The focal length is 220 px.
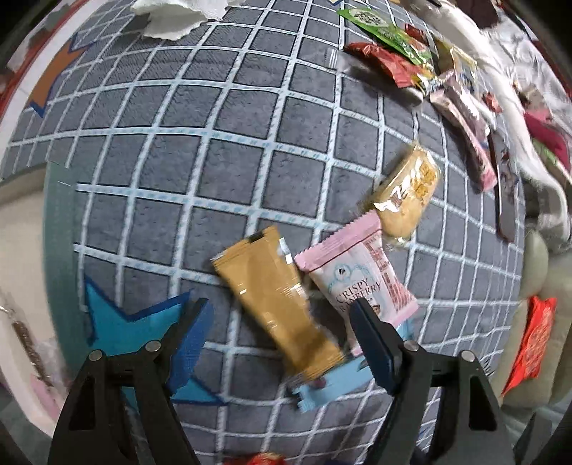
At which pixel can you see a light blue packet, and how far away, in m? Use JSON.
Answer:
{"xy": [329, 386], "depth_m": 0.126}

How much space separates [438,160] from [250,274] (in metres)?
0.188

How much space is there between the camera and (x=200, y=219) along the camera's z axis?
120 millimetres

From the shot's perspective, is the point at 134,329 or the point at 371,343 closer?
the point at 371,343

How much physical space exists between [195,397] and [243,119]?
0.634 ft

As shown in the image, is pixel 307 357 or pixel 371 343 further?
pixel 307 357

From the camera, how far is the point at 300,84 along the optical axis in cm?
12.8

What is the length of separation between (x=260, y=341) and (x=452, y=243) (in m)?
0.182

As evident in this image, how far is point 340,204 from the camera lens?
135mm

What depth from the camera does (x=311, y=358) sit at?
122 mm

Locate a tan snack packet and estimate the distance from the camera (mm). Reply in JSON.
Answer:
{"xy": [275, 300], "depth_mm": 122}

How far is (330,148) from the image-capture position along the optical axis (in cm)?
13.3

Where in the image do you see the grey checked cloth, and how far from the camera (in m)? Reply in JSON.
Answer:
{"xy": [214, 142], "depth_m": 0.120}

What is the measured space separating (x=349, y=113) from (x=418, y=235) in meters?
0.106

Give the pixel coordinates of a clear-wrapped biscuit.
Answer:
(408, 193)

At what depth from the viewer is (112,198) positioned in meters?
0.109

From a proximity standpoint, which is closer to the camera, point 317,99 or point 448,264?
point 317,99

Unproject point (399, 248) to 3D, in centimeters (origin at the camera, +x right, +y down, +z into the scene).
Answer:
(8.6, 0.4, 14.4)

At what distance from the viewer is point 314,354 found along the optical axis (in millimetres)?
122

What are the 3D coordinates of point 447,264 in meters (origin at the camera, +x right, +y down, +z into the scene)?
(0.150, 0.019, 0.156)
